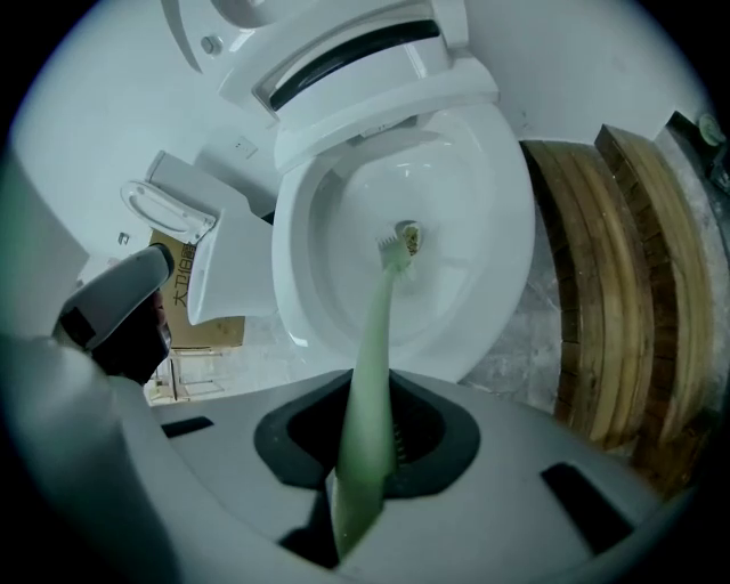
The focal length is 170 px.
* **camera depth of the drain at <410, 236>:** 45.3 cm.
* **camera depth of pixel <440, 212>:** 32.1 cm.
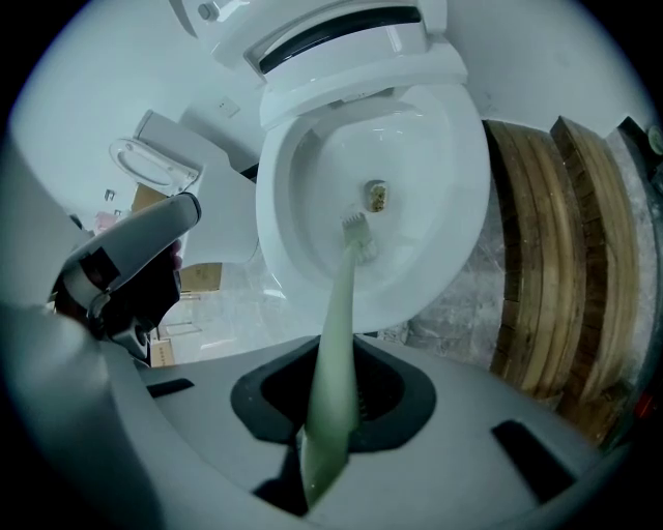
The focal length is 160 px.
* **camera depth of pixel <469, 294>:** 41.8 cm.
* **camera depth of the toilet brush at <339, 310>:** 10.4 cm.
